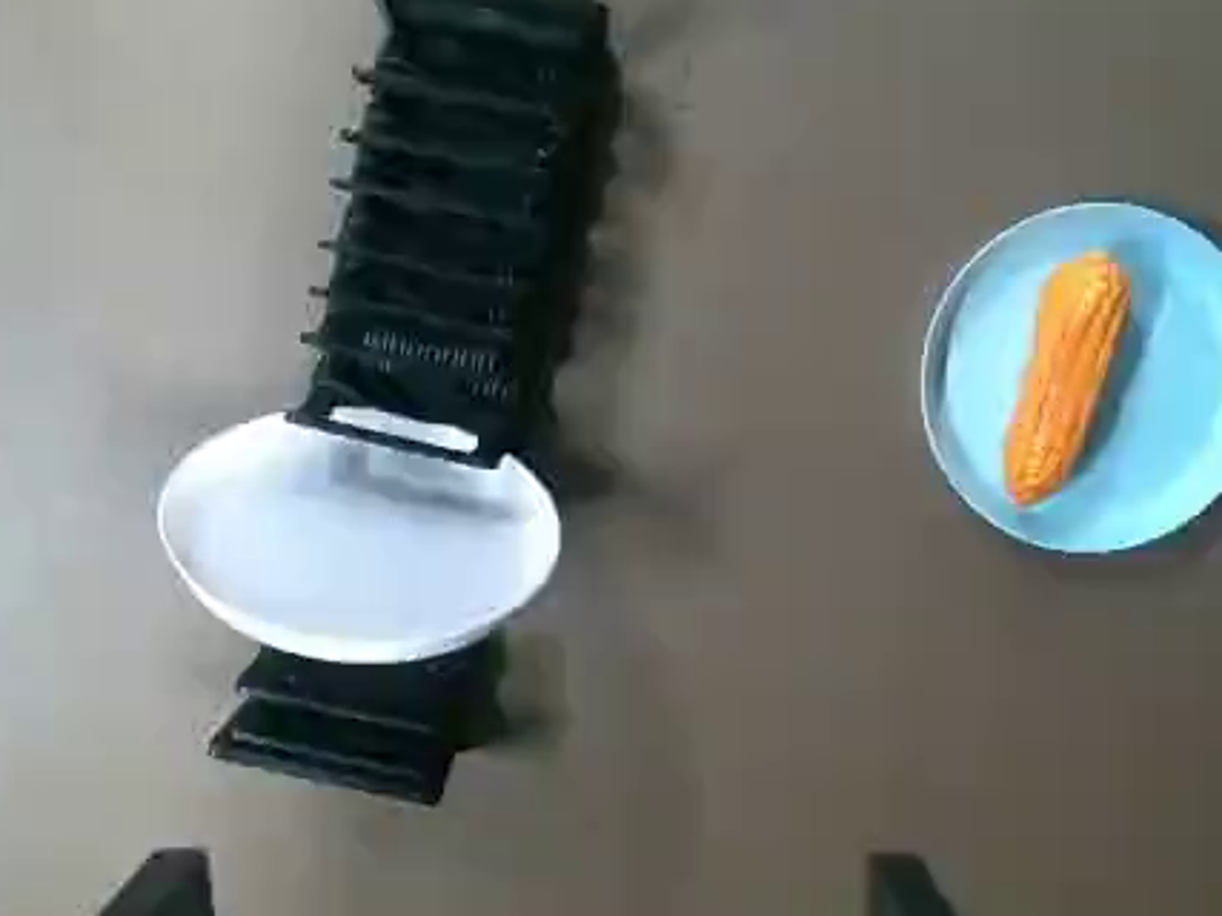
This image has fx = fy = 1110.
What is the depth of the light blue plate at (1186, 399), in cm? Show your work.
Actual size ≈ 18.4 cm
Opposite edges: (1096, 204), (1096, 551)
Size in pixels = 551 - 204 = 347 px
Distance = focal length * actual size / size in pixels = 1110 * 18.4 / 347 = 58.9 cm
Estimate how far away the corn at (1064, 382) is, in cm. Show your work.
Actual size ≈ 13.1 cm
Opposite edges: (1035, 503), (1097, 253)
Size in pixels = sqrt((1097 - 1035)^2 + (503 - 253)^2) = 258 px
Distance = focal length * actual size / size in pixels = 1110 * 13.1 / 258 = 56.4 cm
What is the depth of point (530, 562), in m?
0.520
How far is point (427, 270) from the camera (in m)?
0.553
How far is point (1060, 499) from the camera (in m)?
0.602
